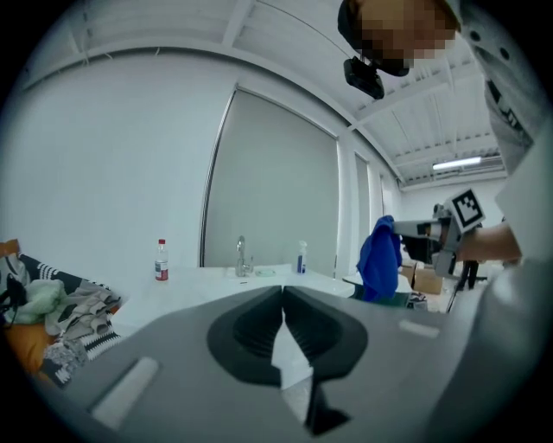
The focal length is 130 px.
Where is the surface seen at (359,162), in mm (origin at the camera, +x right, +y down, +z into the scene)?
(1486, -1079, 2051)

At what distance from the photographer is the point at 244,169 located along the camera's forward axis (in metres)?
1.030

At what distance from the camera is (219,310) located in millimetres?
61

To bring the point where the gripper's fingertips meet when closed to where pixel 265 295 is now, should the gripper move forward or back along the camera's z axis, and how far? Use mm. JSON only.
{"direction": "back", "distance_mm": 25}

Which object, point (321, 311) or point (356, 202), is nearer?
point (321, 311)

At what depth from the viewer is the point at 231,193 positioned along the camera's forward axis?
97.3 cm

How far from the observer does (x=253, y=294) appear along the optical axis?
0.086 m

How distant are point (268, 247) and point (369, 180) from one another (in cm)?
239.1

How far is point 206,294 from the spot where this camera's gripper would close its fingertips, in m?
0.535

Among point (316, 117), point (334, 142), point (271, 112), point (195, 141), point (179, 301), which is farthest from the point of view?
point (334, 142)

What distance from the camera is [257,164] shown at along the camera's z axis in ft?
3.565

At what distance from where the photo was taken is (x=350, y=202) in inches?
59.58

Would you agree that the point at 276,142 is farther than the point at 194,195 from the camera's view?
Yes

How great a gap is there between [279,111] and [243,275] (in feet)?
5.486

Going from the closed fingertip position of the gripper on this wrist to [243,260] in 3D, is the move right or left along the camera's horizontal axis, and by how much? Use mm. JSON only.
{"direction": "left", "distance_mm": 224}

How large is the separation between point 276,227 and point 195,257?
690mm

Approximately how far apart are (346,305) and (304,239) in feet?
4.186

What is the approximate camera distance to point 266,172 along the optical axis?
3.693 feet

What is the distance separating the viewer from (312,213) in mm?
1374

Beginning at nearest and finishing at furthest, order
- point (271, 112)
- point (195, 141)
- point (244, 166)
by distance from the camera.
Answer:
1. point (195, 141)
2. point (244, 166)
3. point (271, 112)

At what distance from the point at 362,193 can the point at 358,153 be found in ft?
2.438

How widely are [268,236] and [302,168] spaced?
81.6 centimetres

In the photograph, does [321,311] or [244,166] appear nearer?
[321,311]

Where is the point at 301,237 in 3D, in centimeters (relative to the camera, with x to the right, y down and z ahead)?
(22.4, 16.6, 128.8)

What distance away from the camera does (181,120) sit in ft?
2.121

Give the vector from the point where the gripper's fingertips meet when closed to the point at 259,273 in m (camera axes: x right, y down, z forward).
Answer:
(-0.130, 0.283, 0.680)

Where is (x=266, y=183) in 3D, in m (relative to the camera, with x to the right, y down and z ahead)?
(-0.108, -0.328, 1.121)
